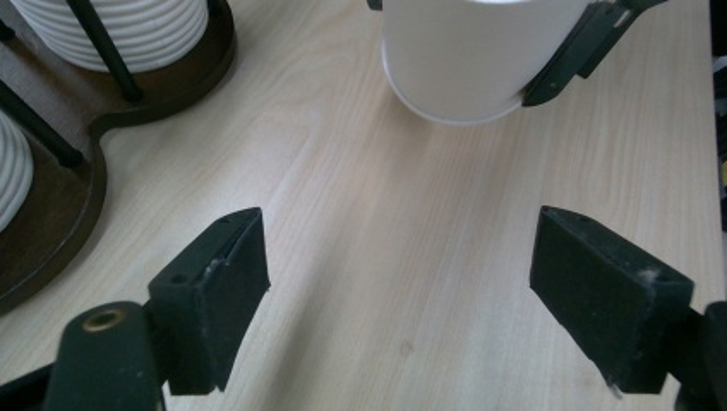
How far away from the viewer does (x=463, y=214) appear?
185mm

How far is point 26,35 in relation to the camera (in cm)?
16.9

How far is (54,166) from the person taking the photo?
14.7 cm

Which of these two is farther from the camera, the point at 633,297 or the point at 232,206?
the point at 232,206

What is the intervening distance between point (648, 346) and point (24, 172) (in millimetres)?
196

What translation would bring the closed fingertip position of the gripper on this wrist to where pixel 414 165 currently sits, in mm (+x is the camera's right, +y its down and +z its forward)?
(16, -28, 78)

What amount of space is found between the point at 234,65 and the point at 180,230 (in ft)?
0.306

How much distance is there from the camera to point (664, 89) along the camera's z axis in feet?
0.835

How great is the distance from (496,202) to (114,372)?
0.176m

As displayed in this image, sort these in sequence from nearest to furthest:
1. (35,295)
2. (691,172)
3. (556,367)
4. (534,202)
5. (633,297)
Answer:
(633,297) < (35,295) < (556,367) < (534,202) < (691,172)

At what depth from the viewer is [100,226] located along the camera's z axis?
0.152 metres

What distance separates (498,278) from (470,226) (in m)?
0.027

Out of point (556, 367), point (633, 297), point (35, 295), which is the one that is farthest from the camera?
point (556, 367)

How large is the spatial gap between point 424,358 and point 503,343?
0.037 m

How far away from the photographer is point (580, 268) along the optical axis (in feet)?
0.254

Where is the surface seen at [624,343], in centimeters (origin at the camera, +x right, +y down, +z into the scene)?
(4.8, 2.5, 6.7)

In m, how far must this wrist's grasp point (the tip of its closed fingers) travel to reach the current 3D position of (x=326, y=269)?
0.058

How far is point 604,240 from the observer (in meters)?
0.077

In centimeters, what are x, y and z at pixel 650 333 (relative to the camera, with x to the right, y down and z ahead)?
(5.0, 2.2, 6.4)

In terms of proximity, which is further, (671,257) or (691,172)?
(691,172)

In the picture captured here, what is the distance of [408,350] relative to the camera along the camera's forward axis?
0.506 ft

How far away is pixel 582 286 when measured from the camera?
7.7 cm

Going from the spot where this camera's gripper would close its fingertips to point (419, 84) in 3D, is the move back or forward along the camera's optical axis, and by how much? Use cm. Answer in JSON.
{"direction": "forward", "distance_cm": 2.7}

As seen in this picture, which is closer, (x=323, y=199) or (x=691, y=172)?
(x=323, y=199)

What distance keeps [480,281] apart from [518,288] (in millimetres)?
19

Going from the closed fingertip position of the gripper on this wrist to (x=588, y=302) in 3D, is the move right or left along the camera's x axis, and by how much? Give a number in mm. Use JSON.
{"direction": "right", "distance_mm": 37}

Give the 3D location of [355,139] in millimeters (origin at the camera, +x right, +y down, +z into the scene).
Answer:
(-4, -34, 191)
